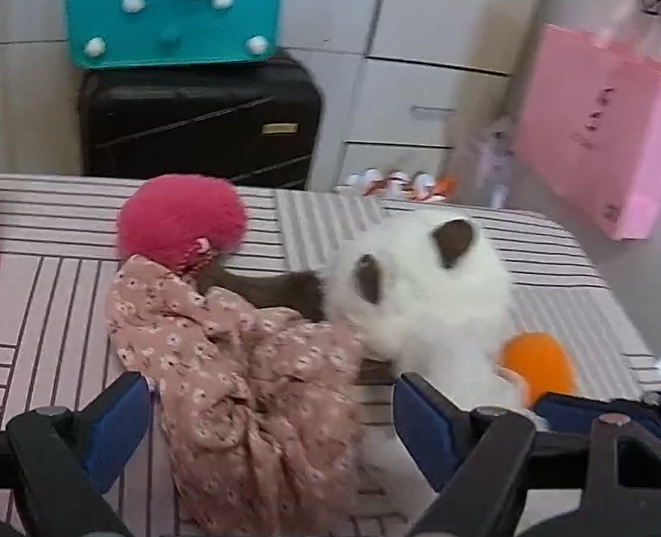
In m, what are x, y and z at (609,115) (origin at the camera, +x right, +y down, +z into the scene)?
(0.437, -0.231, 0.782)

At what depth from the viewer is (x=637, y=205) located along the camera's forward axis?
2.467ft

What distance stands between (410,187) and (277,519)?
1.10m

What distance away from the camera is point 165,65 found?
0.74 meters

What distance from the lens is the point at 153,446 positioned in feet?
0.66

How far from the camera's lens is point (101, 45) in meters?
0.68

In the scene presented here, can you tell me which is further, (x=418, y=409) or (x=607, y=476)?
(x=418, y=409)

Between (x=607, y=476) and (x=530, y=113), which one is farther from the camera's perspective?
(x=530, y=113)

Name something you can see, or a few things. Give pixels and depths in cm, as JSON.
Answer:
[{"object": "white plush animal", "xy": [423, 307], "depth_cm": 21.9}, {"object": "orange ball", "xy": [540, 364], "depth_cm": 23.7}, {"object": "pink floral cloth", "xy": [256, 383], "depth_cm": 20.1}, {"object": "striped table", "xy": [51, 315], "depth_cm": 23.5}, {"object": "red pompom", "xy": [184, 224], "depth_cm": 25.5}, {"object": "black suitcase", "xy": [203, 125], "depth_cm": 76.0}]

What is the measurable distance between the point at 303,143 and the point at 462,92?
463 mm

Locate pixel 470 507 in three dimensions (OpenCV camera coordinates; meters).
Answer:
(0.020, 0.033, 0.073)

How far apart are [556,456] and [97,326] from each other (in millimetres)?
205

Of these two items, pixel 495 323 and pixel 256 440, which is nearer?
pixel 256 440

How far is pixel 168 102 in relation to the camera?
0.72 metres

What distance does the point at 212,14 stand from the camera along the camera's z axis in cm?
70.5

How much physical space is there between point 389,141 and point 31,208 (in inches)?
37.63

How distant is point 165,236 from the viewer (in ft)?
0.82

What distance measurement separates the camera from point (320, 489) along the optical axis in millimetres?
178
